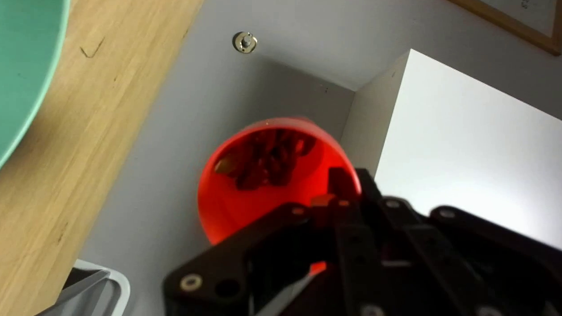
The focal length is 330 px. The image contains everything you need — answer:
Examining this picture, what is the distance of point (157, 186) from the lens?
882 millimetres

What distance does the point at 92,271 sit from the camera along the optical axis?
2.422 feet

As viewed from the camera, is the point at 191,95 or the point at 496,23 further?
the point at 496,23

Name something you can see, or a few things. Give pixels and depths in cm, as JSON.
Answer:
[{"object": "cup", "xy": [258, 203], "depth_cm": 19.9}]

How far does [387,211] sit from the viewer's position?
12.2cm

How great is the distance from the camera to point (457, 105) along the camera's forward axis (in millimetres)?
778

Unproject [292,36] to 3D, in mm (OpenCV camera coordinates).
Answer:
(35, -372, 1005)

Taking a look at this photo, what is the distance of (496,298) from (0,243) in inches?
14.10

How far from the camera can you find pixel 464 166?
76.5 centimetres

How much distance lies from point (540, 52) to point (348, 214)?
5.163 ft

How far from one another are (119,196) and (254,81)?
0.490 metres

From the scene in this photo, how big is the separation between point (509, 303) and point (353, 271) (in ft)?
0.113

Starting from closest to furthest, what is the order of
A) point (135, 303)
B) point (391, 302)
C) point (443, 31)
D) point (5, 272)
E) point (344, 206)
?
1. point (391, 302)
2. point (344, 206)
3. point (5, 272)
4. point (135, 303)
5. point (443, 31)

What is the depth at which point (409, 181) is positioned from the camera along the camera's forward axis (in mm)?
726

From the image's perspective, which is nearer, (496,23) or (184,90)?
(184,90)

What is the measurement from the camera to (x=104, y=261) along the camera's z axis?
842mm

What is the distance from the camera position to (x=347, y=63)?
1.050 metres

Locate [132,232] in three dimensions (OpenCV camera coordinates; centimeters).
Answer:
(-38.9, 19.5, 86.1)
